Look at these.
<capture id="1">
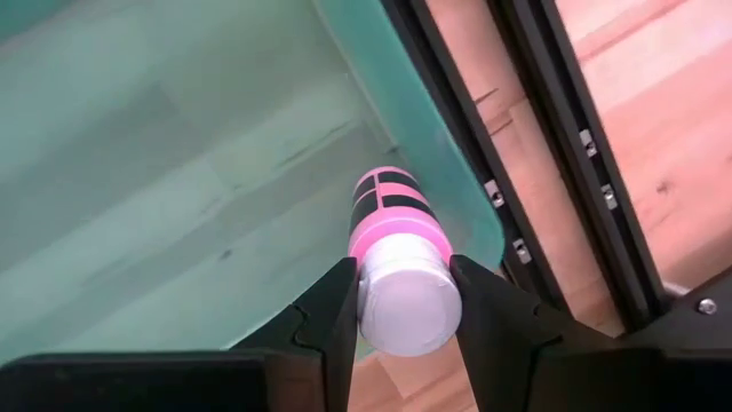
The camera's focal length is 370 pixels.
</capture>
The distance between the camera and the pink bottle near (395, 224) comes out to 0.11 meters.
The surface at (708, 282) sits 0.22 meters from the camera.
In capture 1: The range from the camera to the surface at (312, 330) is 0.06 meters.
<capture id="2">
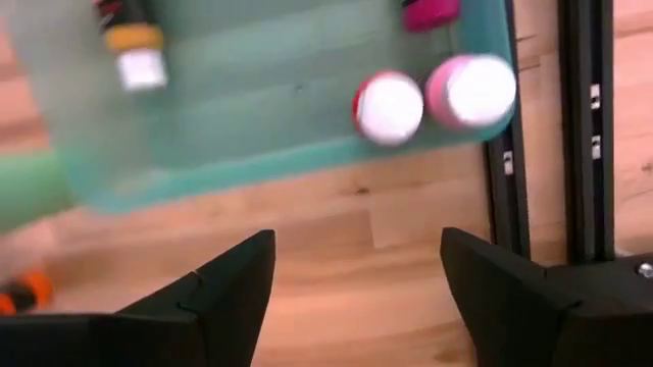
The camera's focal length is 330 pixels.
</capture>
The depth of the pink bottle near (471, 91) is 0.13 meters.
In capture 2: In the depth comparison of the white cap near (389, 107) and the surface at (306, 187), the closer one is the white cap near (389, 107).
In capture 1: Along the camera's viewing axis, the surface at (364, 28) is 0.18 meters out.
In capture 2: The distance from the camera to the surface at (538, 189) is 0.24 meters.
